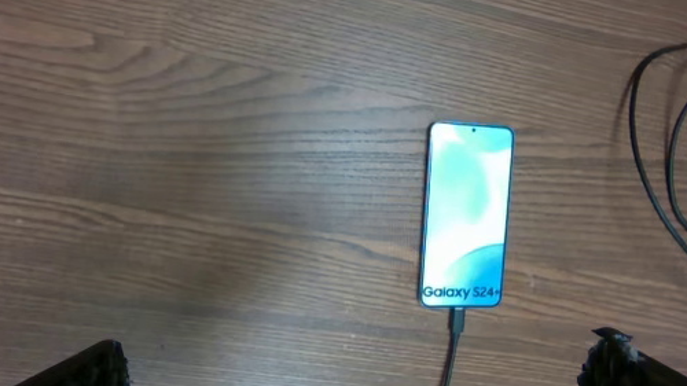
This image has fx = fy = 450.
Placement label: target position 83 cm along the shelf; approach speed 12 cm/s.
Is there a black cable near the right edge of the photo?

Yes, a black cable is visible near the right edge.

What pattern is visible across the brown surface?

Wood grain

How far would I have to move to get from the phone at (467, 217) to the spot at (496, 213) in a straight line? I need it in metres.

~0.026 metres.

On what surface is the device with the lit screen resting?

On a brown wooden surface

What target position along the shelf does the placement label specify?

The label specifies a target position of 83 cm along the shelf.

